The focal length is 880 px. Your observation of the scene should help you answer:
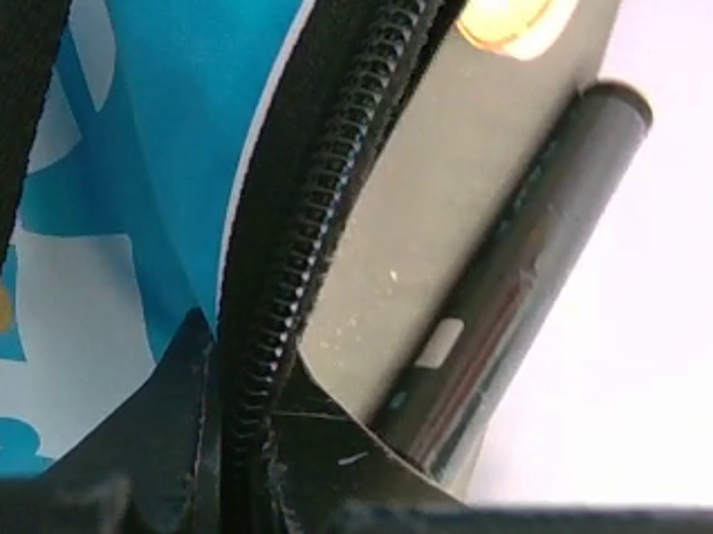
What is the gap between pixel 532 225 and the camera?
0.719 meters

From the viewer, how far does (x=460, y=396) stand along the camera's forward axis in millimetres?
643

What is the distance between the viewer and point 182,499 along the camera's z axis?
0.073 m

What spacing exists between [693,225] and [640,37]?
0.615 feet

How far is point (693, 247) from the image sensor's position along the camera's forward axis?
0.867 meters

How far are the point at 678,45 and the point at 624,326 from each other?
0.272 metres

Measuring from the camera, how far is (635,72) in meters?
0.880

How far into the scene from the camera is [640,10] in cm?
87.6

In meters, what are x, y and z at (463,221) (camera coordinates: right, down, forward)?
(0.077, -0.035, 0.665)

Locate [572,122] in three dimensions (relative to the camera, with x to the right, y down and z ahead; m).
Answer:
(0.182, -0.124, 0.772)

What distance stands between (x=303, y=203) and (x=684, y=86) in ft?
2.750

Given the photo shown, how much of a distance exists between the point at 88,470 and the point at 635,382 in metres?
0.874

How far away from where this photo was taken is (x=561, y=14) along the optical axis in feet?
2.013

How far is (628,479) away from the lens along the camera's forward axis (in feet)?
2.985

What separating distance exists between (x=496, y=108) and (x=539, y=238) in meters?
0.120

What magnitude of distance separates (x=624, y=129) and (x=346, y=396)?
0.358 m

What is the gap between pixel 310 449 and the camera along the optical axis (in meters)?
0.088

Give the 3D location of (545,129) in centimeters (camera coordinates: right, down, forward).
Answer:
(15.7, -11.7, 76.1)
